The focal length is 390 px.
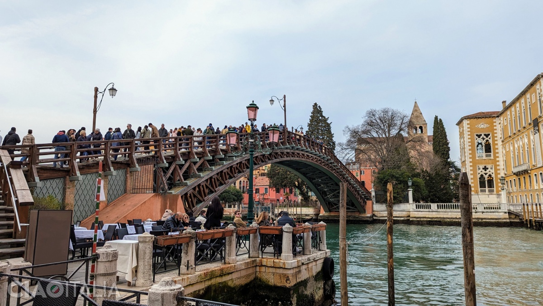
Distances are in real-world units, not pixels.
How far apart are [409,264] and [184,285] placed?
1147 centimetres

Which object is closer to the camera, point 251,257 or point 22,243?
point 22,243

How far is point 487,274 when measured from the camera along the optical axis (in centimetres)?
1292

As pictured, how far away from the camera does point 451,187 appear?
4372 centimetres

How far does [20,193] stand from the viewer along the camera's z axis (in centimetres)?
731

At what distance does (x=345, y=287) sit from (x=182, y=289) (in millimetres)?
5706

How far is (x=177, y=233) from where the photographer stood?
8.42 metres

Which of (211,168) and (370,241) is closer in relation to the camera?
(211,168)

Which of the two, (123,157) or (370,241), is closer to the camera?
(123,157)

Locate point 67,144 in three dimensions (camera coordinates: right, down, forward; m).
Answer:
(-5.72, -0.23, 10.88)

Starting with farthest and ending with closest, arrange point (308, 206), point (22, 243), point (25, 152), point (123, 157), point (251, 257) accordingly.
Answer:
point (308, 206), point (123, 157), point (25, 152), point (251, 257), point (22, 243)

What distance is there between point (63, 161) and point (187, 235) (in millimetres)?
6299

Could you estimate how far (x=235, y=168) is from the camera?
19.2 meters

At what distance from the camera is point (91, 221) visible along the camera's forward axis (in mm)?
13125

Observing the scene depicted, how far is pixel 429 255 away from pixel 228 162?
32.8 feet

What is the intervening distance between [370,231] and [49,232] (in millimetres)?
26824

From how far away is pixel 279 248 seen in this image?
9172 mm

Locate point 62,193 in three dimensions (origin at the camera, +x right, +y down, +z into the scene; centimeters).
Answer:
(-691, 135, 1287)

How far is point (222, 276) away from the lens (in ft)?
24.5

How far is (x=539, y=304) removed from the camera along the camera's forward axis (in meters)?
9.39

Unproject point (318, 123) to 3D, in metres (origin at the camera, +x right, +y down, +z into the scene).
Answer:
(5.87, -3.68, 48.69)

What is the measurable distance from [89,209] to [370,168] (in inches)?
1727

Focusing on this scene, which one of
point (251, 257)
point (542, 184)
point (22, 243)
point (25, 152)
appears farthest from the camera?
point (542, 184)
